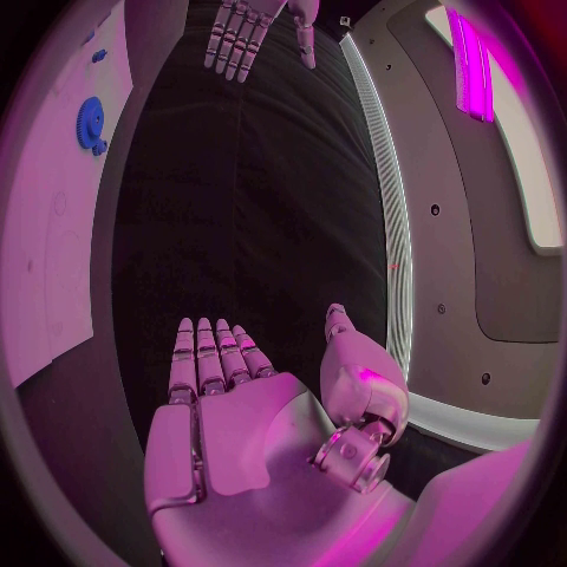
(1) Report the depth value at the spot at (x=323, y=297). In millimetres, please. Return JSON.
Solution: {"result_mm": 883}
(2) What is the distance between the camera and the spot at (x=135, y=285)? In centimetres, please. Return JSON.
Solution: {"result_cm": 47.1}
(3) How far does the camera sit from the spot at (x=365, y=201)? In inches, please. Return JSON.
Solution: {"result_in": 45.2}
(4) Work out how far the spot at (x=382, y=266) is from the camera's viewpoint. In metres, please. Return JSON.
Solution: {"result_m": 1.214}
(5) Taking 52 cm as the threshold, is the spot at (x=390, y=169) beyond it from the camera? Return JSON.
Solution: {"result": true}
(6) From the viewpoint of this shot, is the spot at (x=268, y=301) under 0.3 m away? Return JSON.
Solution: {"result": false}
